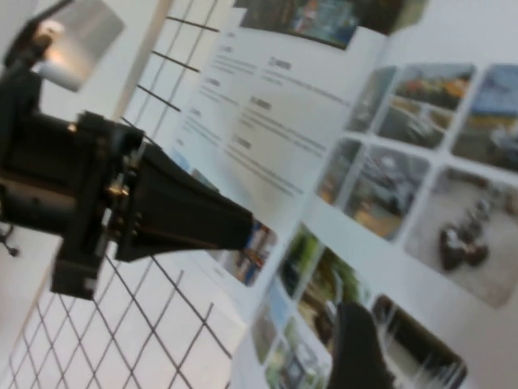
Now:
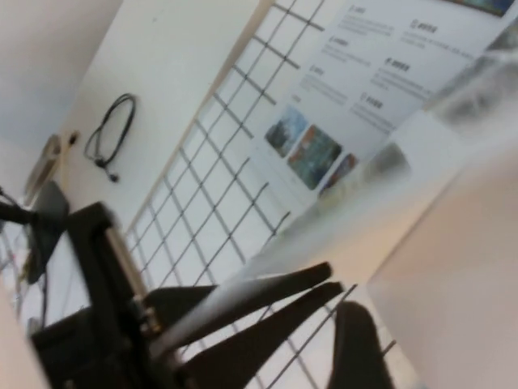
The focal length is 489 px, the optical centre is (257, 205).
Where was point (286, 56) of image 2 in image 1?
[169, 98]
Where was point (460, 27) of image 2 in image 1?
[311, 63]
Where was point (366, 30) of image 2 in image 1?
[233, 70]
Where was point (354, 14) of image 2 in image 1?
[223, 53]
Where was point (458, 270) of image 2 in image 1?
hidden
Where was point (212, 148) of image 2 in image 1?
hidden
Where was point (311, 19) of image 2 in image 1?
[188, 61]
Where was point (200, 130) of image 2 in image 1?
hidden
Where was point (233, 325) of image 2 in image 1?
out of view
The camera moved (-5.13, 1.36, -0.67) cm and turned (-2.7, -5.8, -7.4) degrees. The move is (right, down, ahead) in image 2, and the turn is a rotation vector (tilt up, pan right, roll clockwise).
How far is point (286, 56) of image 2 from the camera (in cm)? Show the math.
In image 1: (169, 98)
Lens distortion: small
Without the rotation = (169, 98) rotated by (2.7, 5.8, 7.4) degrees = (234, 68)
Parallax in x = 234 - 286 = -52 px
Pixels from centre = 234 - 257 = -23 px
Depth = (focal length × move right - pixels from centre × move ahead) / parallax = (489 × (-5.13) - (-23) × (-0.67)) / (-52) = (-2508.57 - 15.41) / (-52) = -2523.98 / (-52) = 48.5 cm
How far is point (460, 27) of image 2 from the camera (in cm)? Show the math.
In image 1: (311, 63)
Lens distortion: small
Without the rotation = (311, 63) rotated by (2.7, 5.8, 7.4) degrees = (383, 47)
Parallax in x = 383 - 460 = -77 px
Pixels from centre = 383 - 257 = 126 px
Depth = (focal length × move right - pixels from centre × move ahead) / parallax = (489 × (-5.13) - 126 × (-0.67)) / (-77) = (-2508.57 - (-84.42)) / (-77) = -2424.15 / (-77) = 31.5 cm
